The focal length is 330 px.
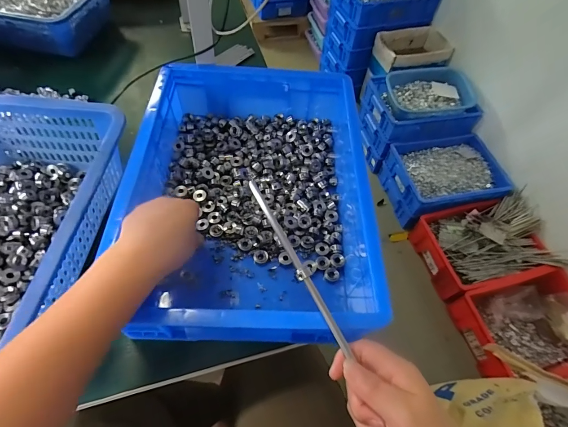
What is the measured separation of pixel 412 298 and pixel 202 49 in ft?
3.806

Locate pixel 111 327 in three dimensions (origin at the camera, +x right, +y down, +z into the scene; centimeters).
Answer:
(-15.0, 10.0, 28.7)

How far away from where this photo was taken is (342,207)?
49.0 cm

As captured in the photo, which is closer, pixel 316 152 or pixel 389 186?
pixel 316 152

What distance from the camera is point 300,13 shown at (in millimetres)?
2096

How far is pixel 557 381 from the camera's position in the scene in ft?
1.795

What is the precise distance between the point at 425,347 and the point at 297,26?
6.695ft

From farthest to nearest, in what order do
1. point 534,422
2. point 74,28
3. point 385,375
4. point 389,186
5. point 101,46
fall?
1. point 389,186
2. point 101,46
3. point 74,28
4. point 534,422
5. point 385,375

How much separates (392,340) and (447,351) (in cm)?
19.2

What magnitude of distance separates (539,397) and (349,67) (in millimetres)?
1556

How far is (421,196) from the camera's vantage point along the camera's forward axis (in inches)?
53.55

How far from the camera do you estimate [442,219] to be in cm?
135.4

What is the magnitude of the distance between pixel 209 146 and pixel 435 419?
1.533 ft

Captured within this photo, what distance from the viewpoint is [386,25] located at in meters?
1.635

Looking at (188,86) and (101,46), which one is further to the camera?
(101,46)

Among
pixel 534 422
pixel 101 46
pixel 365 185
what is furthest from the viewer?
pixel 101 46

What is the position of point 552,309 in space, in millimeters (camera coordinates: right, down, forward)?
(978, 347, 1213)

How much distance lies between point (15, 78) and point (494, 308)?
1537 millimetres

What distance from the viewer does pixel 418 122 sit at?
4.819ft

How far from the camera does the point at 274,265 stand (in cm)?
45.4

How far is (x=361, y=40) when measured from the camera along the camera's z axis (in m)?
1.648

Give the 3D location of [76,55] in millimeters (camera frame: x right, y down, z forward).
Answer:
(-446, -338, 700)

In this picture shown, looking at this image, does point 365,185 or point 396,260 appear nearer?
point 365,185
